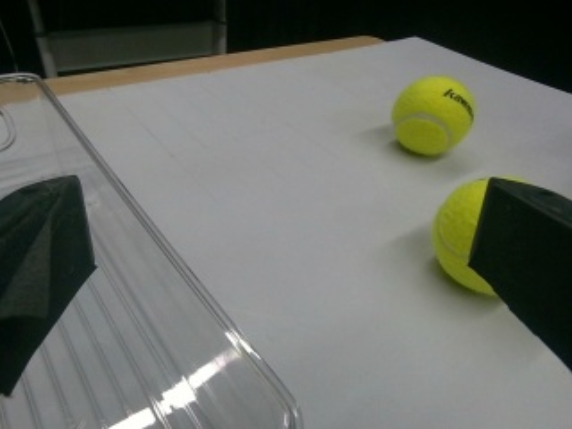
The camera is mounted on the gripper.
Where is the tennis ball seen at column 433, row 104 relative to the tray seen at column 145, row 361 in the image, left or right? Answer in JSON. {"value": "right"}
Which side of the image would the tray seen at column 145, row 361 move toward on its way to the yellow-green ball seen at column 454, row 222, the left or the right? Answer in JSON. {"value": "right"}
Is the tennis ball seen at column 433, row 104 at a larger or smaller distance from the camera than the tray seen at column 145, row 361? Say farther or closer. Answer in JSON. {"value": "farther"}
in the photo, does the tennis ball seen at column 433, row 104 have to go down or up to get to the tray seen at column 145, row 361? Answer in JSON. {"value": "down"}
